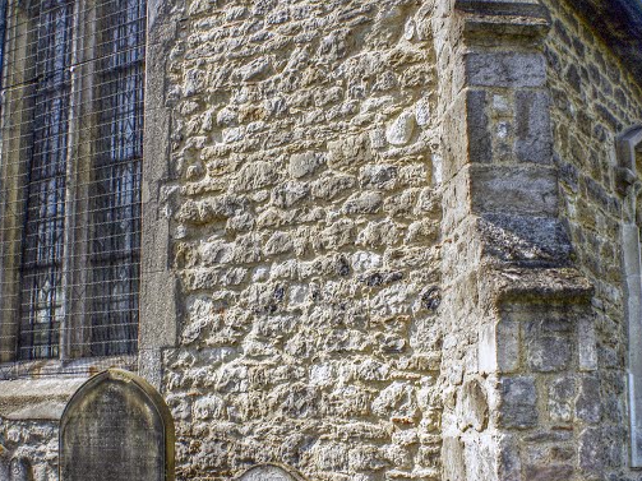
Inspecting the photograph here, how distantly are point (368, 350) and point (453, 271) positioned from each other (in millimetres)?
834

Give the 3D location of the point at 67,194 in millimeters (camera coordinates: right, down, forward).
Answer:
(-2223, -399, 7937)

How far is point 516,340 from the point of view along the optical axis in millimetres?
4671

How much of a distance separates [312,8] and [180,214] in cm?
182

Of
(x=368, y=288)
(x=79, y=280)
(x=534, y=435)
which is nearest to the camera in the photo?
(x=534, y=435)

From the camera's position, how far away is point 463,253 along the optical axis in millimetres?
5180

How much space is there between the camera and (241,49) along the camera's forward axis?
6.87m

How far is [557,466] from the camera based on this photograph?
4.64m

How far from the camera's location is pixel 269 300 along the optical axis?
6.34 metres

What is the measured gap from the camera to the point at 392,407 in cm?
564

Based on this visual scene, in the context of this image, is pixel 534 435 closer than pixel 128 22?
Yes

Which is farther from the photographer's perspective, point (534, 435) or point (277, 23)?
point (277, 23)

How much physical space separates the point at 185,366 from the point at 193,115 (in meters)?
1.93

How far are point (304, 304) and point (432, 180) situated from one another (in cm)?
123

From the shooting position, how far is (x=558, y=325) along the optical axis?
4687 millimetres

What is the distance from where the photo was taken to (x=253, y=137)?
21.8 feet

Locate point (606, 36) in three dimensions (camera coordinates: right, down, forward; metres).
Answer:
(2.27, -1.62, 7.19)

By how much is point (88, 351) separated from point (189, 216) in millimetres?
1646

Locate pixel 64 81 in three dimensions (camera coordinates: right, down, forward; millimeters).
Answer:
(-2379, -1477, 8443)

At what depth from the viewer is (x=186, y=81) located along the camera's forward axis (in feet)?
23.3

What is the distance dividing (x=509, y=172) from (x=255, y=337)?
2.21 m

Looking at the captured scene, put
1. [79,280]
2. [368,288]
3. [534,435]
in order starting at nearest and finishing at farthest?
[534,435] < [368,288] < [79,280]

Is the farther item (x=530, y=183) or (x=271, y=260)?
(x=271, y=260)
